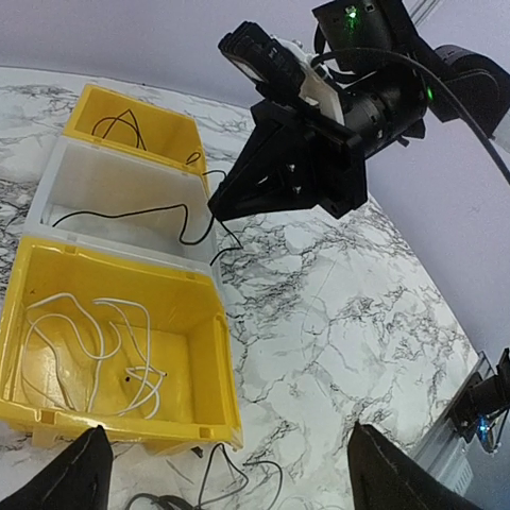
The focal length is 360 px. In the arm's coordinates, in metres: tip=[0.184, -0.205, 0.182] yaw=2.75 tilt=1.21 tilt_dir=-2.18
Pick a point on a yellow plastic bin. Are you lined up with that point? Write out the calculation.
Yellow plastic bin: pixel (197, 413)
Where the gripper would land if lowered vertically: (104, 484)
Error right in the image: about 0.066 m
Error up in the image: about 0.066 m
Image right, in the arm's axes = (cos(yaw), sin(yaw)) = (cos(2.75), sin(2.75)) = (-0.924, 0.382)
Image up, in the arm's axes = (-sin(yaw), cos(yaw)) = (-0.382, -0.924)
Move = error right * image right + error up * image up = 0.066 * (-0.924, 0.382) + 0.066 * (-0.382, -0.924) = (-0.086, -0.036) m
Target = tip + move = (0.184, -0.205) + (-0.086, -0.036) = (0.098, -0.241) m
Length of the move = sqrt((-0.086)^2 + (-0.036)^2) = 0.093 m
Lined up (within 0.02 m)? 0.093 >= 0.02, so no
